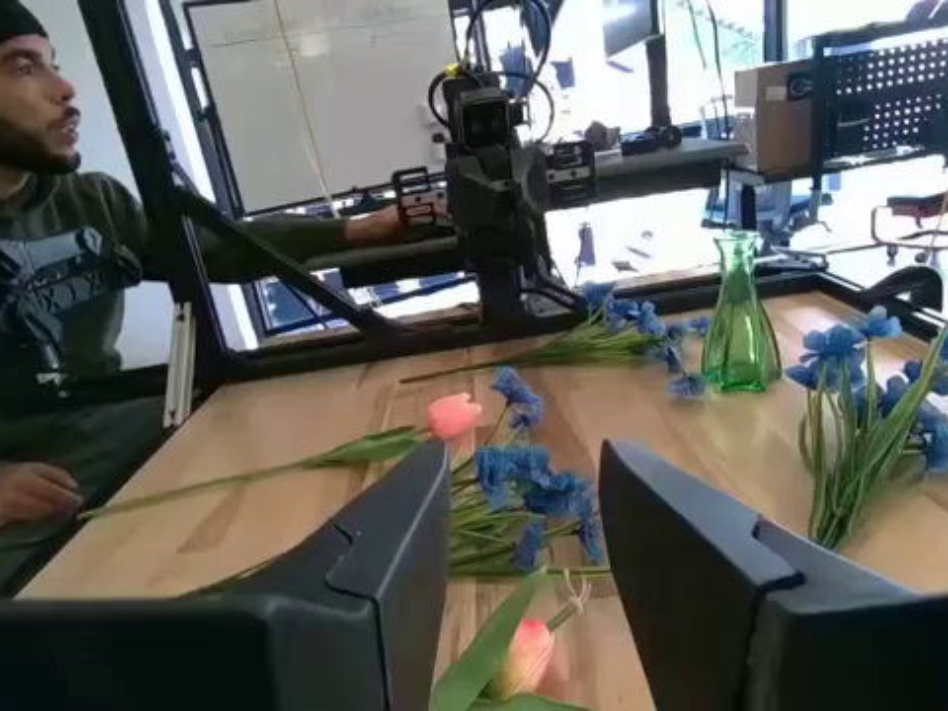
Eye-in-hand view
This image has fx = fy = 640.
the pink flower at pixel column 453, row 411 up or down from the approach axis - down
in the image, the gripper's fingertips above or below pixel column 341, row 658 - above
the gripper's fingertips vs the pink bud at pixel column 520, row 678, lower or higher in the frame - higher
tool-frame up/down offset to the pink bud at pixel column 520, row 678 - down by 0.166 m
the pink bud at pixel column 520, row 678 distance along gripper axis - 0.110 m
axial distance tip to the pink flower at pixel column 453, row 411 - 0.398 m
